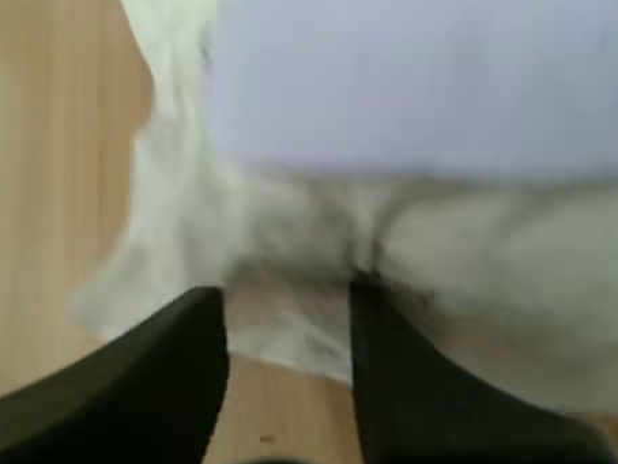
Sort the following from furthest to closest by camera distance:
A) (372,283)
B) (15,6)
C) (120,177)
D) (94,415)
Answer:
(15,6) > (120,177) > (372,283) > (94,415)

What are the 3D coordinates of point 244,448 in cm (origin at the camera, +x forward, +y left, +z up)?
(14.9, 1.7, -5.9)

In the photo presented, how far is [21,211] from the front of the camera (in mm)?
197

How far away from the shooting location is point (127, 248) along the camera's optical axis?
0.18m

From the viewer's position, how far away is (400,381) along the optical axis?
8.2 cm

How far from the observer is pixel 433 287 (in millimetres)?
135

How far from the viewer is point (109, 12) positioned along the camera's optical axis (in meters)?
0.20

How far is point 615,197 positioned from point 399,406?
0.08 meters

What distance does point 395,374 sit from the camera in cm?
8.5

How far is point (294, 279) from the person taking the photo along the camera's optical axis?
151 millimetres

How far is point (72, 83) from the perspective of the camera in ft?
0.66

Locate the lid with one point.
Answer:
[497, 26]

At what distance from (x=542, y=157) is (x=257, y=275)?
8.4 centimetres

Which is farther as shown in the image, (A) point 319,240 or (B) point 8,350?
(B) point 8,350

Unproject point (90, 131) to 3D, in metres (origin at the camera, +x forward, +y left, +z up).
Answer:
(0.192, 0.076, 0.036)

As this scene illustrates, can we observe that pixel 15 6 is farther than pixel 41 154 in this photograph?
Yes

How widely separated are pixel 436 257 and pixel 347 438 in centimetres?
5.1

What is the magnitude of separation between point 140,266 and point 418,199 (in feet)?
0.31
